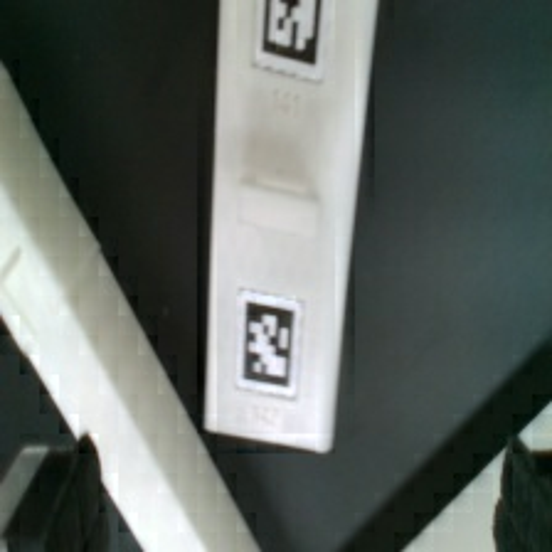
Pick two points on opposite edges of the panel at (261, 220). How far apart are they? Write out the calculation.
Actual span ~ 5.4 cm
Endpoints: (212, 217), (352, 227)
Apparent span = sqrt((352 - 212)**2 + (227 - 217)**2) = 140 px
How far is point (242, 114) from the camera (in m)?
0.14
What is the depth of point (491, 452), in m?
0.18
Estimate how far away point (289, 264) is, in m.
0.15
